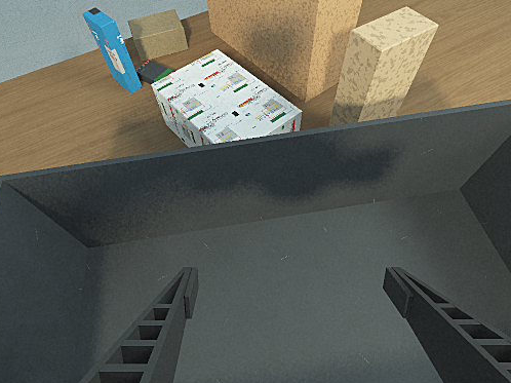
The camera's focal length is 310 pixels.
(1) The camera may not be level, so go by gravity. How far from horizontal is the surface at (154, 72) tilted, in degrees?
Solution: 0°
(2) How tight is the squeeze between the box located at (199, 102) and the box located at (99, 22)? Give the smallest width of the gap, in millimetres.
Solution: 73 mm
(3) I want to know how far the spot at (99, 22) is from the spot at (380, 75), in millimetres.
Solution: 275 mm
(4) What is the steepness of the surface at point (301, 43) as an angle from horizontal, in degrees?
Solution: 90°
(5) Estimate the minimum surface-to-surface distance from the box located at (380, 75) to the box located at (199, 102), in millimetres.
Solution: 32 mm
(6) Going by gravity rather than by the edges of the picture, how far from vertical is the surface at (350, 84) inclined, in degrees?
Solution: 0°
